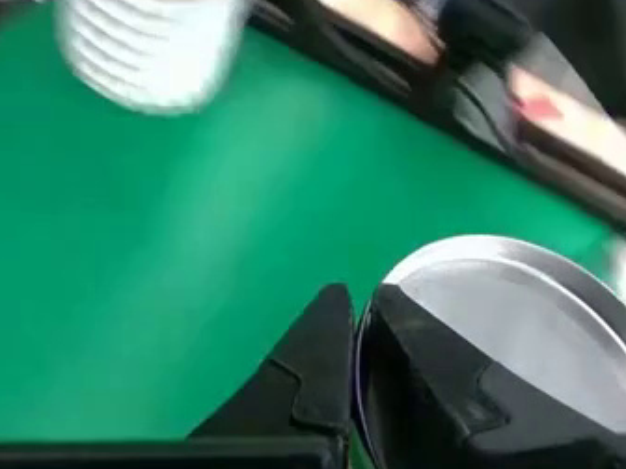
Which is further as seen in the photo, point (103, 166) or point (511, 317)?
point (103, 166)

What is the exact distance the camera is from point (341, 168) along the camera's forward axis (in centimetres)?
53.1

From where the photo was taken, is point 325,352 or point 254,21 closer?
point 325,352

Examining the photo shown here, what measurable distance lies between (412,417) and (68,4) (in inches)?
18.25

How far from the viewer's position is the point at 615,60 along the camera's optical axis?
0.715ft

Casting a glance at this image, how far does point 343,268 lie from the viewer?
0.473m

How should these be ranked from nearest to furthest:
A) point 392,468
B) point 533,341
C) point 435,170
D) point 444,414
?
point 444,414
point 392,468
point 533,341
point 435,170

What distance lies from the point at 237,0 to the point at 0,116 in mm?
194

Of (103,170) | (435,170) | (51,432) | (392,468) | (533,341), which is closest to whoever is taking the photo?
(392,468)

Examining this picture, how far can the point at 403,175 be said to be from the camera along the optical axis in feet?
1.805

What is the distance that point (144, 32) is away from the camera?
1.395 feet

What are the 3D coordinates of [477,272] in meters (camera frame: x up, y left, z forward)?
(-0.008, -0.033, 0.123)

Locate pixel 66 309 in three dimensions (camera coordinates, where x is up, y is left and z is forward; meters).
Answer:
(-0.047, 0.155, 0.385)

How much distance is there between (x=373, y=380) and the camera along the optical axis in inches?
3.80

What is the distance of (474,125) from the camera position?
0.600 metres

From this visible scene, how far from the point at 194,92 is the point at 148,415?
0.255 meters

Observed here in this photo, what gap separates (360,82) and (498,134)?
0.147 metres

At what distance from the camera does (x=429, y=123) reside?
603mm

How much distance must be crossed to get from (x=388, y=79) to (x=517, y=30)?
132 mm

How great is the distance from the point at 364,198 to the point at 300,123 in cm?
9.0

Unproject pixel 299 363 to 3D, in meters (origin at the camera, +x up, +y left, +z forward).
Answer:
(-0.016, 0.002, 0.076)

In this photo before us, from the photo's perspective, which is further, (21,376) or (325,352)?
(21,376)

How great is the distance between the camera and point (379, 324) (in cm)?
9.1
